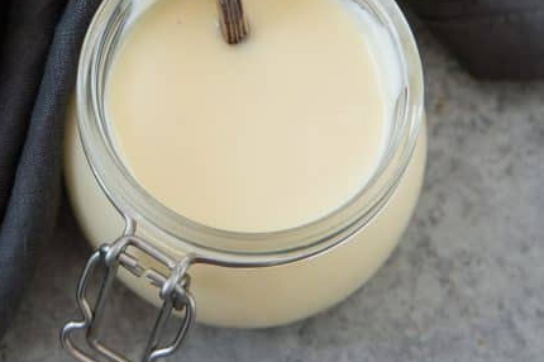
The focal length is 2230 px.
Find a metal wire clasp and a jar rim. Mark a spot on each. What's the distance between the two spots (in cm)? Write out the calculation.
Metal wire clasp: pixel (160, 328), depth ≈ 53.5 cm
Jar rim: pixel (219, 237), depth ≈ 48.6 cm
Offset in the image plane ≈ 3.1 cm
Depth offset = 53.5 - 48.6 = 4.9 cm
Distance = sqrt(offset in the image plane^2 + depth offset^2) = sqrt(3.1^2 + 4.9^2) = 5.8 cm
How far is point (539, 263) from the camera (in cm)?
56.2
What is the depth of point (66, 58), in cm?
53.0
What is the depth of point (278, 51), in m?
0.516
